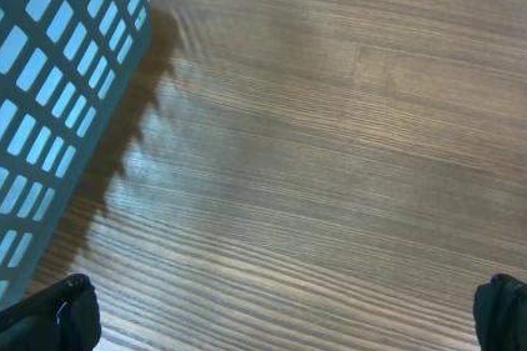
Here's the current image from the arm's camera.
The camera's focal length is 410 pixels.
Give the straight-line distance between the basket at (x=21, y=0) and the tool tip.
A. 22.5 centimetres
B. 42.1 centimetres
A
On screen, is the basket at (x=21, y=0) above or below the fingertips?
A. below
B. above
B
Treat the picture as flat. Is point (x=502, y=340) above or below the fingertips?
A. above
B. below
B
